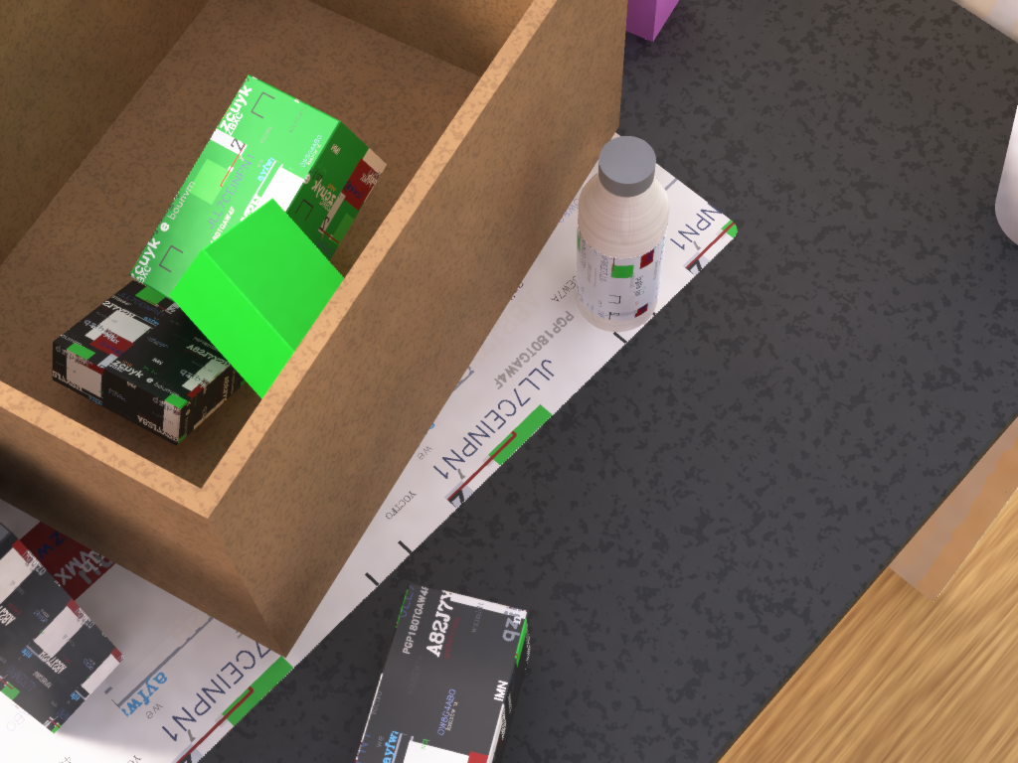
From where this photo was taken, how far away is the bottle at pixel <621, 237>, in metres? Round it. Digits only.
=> 0.85
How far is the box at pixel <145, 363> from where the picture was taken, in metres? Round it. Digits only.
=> 0.89
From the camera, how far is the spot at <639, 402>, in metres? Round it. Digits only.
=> 0.93
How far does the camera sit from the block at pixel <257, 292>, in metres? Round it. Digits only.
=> 0.78
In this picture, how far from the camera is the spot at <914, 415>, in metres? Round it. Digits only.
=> 0.92
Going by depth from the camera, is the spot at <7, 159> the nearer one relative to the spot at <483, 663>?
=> No
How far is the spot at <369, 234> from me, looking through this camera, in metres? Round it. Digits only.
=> 0.98
